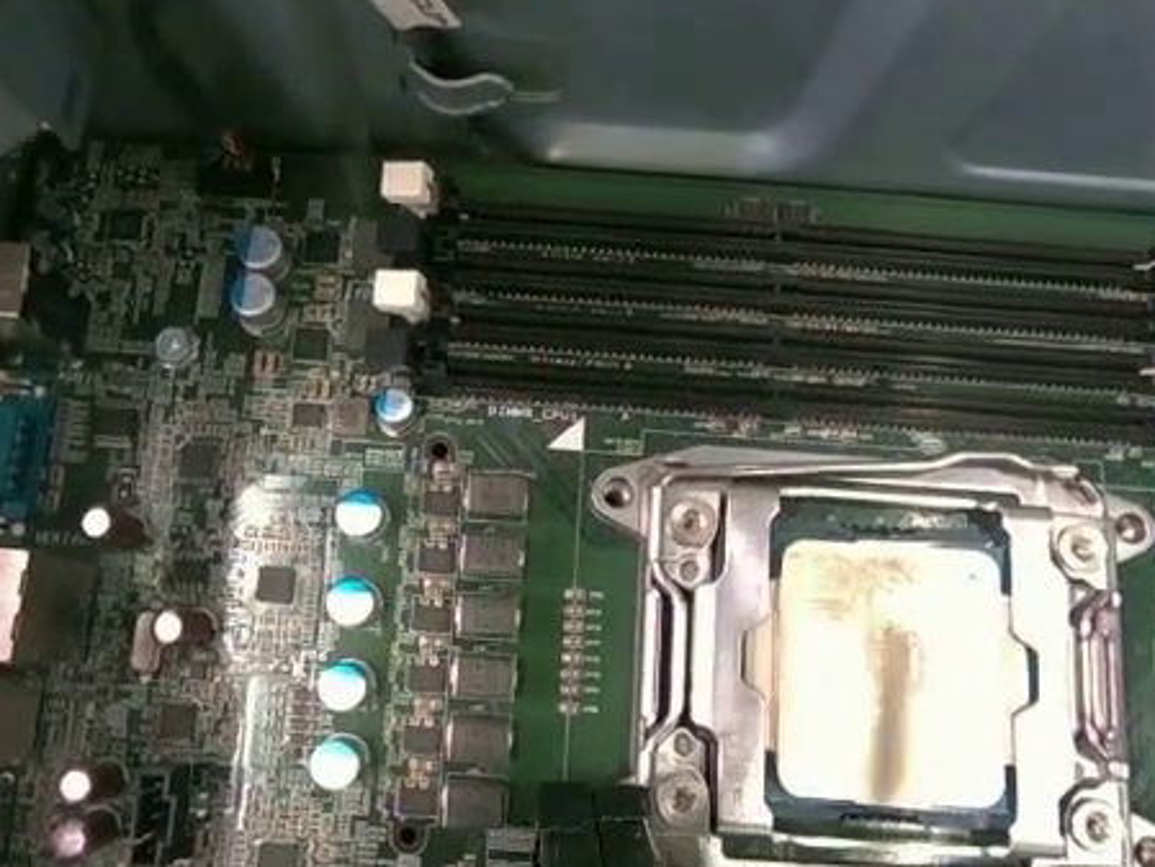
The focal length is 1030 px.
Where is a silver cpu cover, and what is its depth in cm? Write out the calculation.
Location: (881, 701)
Edge pixels: (641, 673), (1119, 682)
Size in the image = sqrt((1119 - 641)^2 + (682 - 673)^2) = 478 px
Physical size: about 8.2 cm
Distance from the camera = focal length * physical size / size in the image = 1030 * 8.2 / 478 = 17.7 cm
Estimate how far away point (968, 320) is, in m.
0.190
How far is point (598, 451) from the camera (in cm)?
18.4
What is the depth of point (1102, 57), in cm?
15.5
